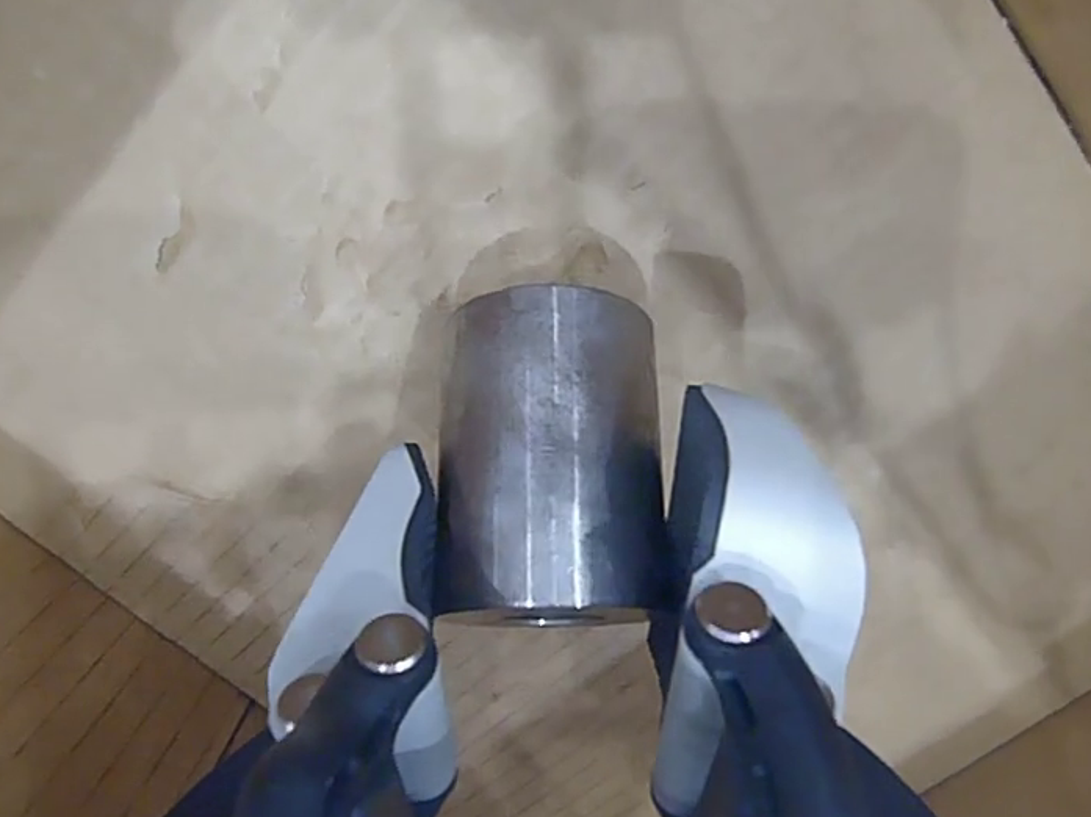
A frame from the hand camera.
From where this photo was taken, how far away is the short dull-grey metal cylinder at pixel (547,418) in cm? 10.8 centimeters
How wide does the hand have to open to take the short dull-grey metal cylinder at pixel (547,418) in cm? 3.3 centimeters
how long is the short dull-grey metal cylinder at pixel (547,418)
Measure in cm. 4.8 centimeters
